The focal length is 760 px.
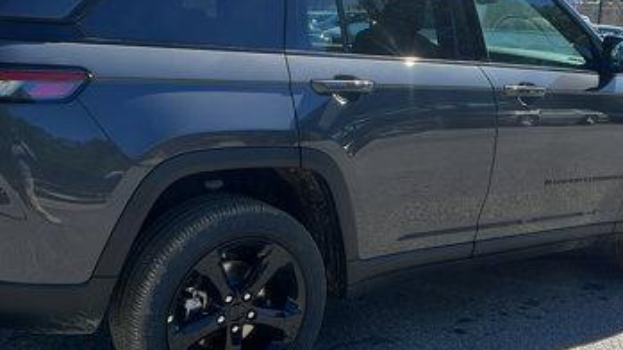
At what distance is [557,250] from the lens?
3.97 m

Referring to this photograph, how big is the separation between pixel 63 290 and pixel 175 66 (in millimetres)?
819

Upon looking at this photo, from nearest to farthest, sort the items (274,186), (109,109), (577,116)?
(109,109) → (274,186) → (577,116)

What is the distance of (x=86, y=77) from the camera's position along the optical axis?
2.36 m

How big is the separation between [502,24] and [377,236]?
1233mm

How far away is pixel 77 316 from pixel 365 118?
4.16 ft

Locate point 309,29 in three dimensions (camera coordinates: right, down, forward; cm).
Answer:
(-1, -56, 291)

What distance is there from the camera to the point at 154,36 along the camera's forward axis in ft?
8.32

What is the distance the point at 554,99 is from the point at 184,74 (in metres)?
1.90

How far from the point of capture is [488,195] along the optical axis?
11.4 feet

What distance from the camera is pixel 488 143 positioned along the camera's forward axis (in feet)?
11.1

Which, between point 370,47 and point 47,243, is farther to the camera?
point 370,47

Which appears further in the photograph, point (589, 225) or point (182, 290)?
point (589, 225)

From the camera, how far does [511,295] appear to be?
4324mm

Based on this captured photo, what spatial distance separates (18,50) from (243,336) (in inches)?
53.4

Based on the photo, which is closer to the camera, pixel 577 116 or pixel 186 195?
pixel 186 195

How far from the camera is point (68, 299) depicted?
2.50 m

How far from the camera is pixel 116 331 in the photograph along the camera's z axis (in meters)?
2.69

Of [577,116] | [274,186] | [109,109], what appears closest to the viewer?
[109,109]

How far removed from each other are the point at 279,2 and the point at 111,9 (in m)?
0.66

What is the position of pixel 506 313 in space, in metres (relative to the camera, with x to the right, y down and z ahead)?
(1.02, 0.72, 4.06)

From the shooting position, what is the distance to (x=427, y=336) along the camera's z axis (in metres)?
3.70

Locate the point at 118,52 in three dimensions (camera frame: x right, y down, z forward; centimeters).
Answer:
(-62, -39, 243)
